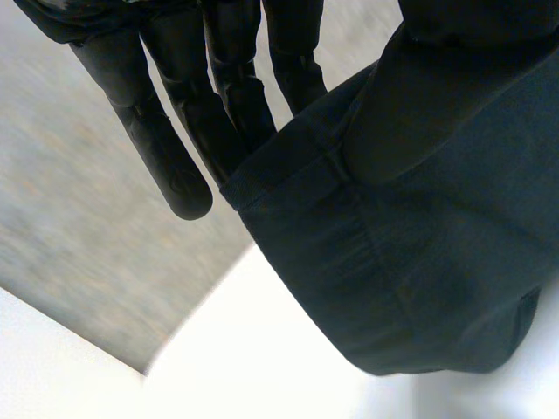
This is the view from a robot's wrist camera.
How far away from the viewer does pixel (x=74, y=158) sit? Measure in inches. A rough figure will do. 26 in
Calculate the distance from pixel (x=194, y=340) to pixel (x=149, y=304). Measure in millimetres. 133 mm
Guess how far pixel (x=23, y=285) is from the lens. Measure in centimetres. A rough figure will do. 65 cm
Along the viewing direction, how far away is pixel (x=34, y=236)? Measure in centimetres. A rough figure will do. 65 cm
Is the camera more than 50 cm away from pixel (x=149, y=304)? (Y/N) Y
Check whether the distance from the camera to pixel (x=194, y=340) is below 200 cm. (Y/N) Y
